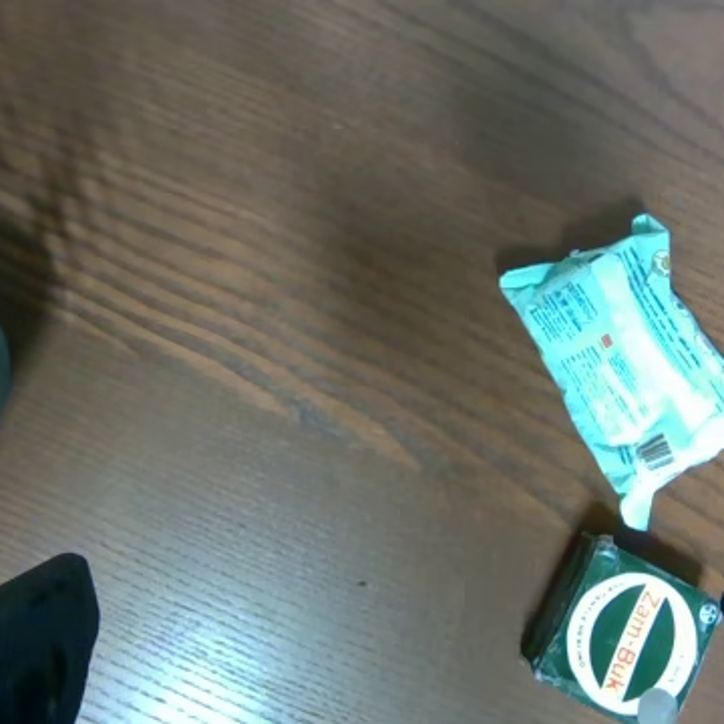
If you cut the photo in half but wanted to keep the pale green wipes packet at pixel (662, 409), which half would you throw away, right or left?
left
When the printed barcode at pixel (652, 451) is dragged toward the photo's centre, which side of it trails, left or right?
right
